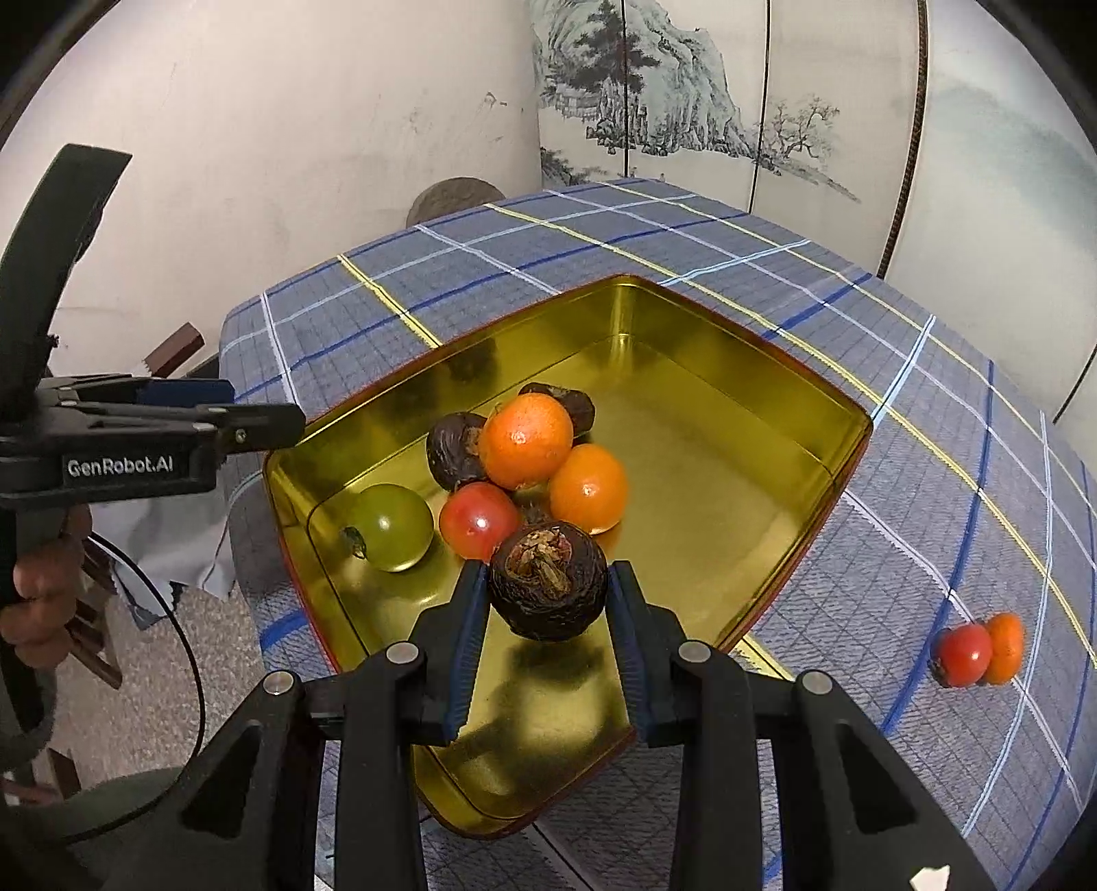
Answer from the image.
Suppose a robot drags the gold tin tray at (737, 447) a little to the right. Relative to the image, is that away from the centre or toward the centre?
away from the centre
If the green tomato at (390, 530) drifted to the right in the image, would it gain clearance from the small orange at (588, 490)?
no
Which way, leftward or rightward in the camera's view, must the small orange at (588, 490) be slid to knock into the green tomato at (390, 530)?
leftward
I want a half-size crop that excludes the part of the gold tin tray at (737, 447). Which half do I discard, left or right?
right
